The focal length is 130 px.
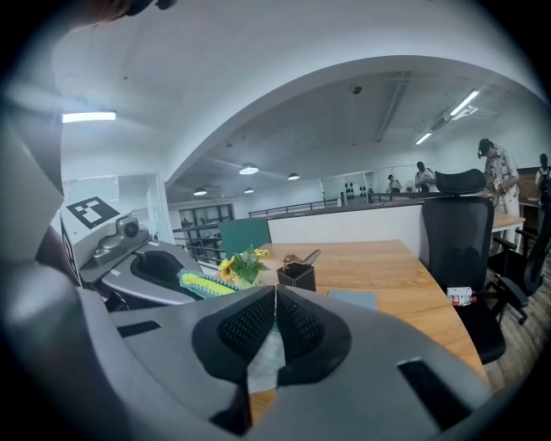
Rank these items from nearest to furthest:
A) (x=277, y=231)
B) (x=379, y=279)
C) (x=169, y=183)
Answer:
(x=379, y=279) < (x=277, y=231) < (x=169, y=183)

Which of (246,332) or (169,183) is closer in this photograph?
(246,332)

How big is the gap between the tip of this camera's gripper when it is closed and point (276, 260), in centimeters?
66.8

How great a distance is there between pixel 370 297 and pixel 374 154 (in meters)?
5.938

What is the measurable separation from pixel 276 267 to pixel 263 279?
0.118 m

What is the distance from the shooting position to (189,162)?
192.6 cm

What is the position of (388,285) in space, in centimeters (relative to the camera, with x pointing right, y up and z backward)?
(38.0, -21.8, -33.4)

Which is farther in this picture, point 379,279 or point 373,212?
point 373,212

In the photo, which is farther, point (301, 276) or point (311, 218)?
point (311, 218)

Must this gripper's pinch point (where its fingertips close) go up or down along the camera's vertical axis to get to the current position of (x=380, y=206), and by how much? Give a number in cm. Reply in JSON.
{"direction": "up", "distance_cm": 14.8}

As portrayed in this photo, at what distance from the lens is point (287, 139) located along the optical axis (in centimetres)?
357.4

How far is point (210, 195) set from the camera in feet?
16.033

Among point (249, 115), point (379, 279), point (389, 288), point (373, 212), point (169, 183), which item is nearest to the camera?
point (389, 288)

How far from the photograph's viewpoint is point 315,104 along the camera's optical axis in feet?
7.493

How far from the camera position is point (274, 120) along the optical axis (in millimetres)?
2707

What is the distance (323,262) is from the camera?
2.028 ft

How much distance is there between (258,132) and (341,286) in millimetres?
3752

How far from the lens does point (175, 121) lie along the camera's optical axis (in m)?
1.785

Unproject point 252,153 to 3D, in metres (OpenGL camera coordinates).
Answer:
(-0.802, 2.217, -3.918)

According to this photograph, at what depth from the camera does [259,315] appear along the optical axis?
83mm

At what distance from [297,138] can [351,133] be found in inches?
73.58

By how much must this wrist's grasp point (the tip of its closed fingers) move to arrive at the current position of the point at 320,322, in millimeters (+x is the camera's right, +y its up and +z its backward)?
(29, 1, 51)

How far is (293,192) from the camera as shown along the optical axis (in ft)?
18.238

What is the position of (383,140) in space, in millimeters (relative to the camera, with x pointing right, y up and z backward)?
(4180, 3180, -3754)

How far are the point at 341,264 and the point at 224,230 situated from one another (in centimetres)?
125.4

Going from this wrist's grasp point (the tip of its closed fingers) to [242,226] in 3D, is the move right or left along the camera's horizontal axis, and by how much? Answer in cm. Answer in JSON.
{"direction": "left", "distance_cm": 33.8}

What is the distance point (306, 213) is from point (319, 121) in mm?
3385
